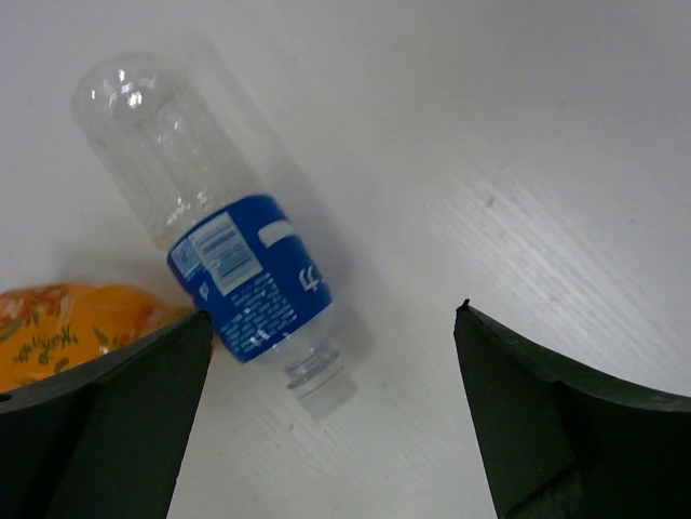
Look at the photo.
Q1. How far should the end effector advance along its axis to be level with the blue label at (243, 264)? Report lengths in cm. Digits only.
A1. 4.6

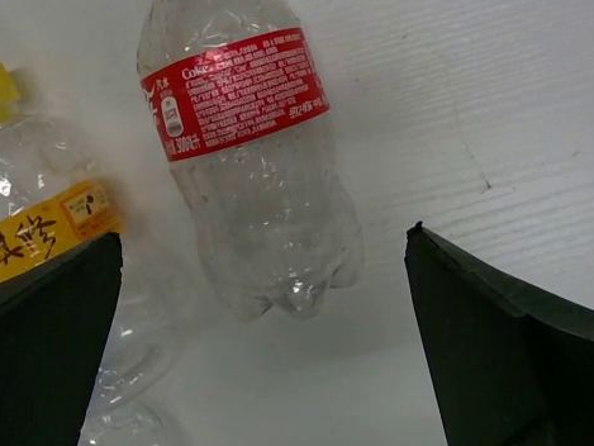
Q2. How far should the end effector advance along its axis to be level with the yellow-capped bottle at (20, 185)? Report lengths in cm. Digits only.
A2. 4.0

